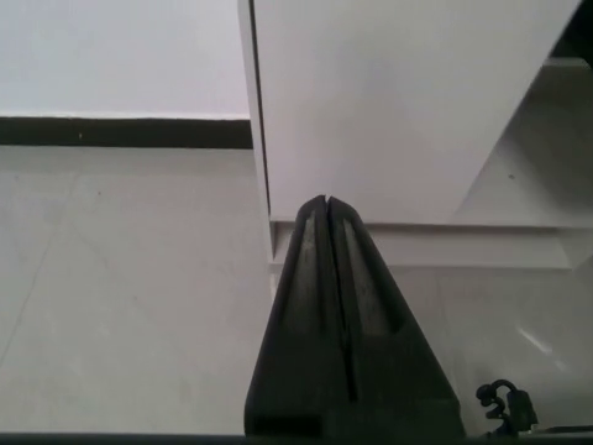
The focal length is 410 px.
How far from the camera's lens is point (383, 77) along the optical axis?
392 millimetres

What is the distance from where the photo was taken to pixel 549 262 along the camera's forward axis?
71.7 cm

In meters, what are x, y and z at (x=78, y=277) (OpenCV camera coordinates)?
(-0.381, 0.096, 0.693)

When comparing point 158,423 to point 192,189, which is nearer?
point 158,423

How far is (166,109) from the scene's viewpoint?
784 millimetres

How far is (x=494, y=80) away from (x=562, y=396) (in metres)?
0.509

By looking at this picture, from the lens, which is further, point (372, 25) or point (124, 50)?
point (124, 50)

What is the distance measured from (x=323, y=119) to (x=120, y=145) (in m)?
0.569

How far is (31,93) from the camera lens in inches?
29.72

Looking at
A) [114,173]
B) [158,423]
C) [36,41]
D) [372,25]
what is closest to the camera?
[372,25]

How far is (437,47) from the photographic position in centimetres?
36.7

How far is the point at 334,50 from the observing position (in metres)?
0.370

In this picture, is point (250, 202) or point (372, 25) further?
point (250, 202)

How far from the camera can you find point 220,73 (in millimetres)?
724

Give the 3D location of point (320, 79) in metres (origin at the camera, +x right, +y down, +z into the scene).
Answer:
(0.022, -0.138, 0.395)

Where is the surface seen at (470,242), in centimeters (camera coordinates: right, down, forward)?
(30.9, 3.7, 73.1)

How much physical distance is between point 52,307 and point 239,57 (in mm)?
526

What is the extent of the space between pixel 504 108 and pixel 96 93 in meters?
0.691

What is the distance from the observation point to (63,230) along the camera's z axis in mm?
742

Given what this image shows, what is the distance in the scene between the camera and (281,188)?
1.745ft

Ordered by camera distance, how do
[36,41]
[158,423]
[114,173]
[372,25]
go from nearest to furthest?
[372,25], [158,423], [36,41], [114,173]

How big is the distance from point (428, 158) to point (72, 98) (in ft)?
2.184

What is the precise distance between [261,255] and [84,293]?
30.6 cm
